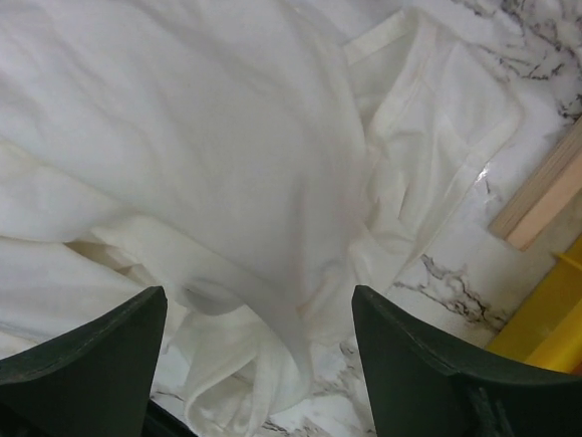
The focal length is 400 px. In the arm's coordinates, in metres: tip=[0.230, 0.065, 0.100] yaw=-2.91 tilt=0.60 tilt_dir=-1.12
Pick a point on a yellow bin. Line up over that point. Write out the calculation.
Yellow bin: pixel (548, 334)
Spot straight below the gripper: (285, 232)
Error right in the image ≈ 0.127 m
Error up in the image ≈ -0.031 m
Image right, in the arm's axes = (cos(yaw), sin(yaw)) = (cos(-2.91), sin(-2.91)) = (-0.973, -0.230)
Image up, in the arm's axes = (-sin(yaw), cos(yaw)) = (0.230, -0.973)
Move = error right · image right + error up · image up = 0.127 · (-0.973, -0.230) + (-0.031) · (0.230, -0.973) = (-0.131, 0.001) m
Target = tip + move = (0.230, 0.065) + (-0.131, 0.001) = (0.099, 0.066) m
Distance to move = √((-0.131)² + 0.001²) = 0.131 m
Lined up already (within 0.02 m)? 0.131 ≥ 0.02, so no
